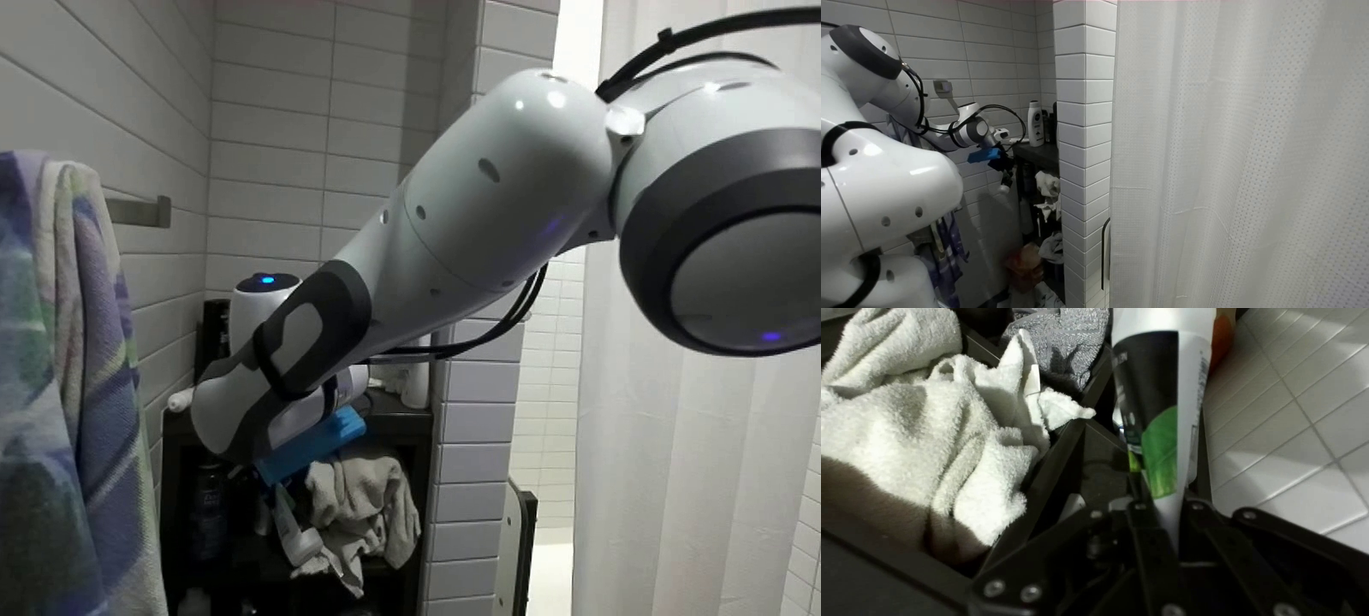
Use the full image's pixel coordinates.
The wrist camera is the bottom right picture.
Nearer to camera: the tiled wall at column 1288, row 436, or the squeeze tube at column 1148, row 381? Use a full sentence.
Between the tiled wall at column 1288, row 436 and the squeeze tube at column 1148, row 381, the one closer to the camera is the squeeze tube.
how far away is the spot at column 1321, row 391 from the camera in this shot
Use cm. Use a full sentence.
The z-distance from the camera to the spot at column 1321, row 391 is 40.5 centimetres.
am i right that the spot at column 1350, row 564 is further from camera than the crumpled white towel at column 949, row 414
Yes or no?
no
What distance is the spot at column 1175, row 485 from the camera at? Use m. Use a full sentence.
Relative to the camera, the spot at column 1175, row 485 sits at a depth of 0.135 metres.
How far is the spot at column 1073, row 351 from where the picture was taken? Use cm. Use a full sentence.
The depth of the spot at column 1073, row 351 is 52.2 centimetres.
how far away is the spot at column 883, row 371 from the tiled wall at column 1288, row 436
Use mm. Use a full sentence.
The 3D distance between the tiled wall at column 1288, row 436 and the spot at column 883, row 371 comes to 455 millimetres.
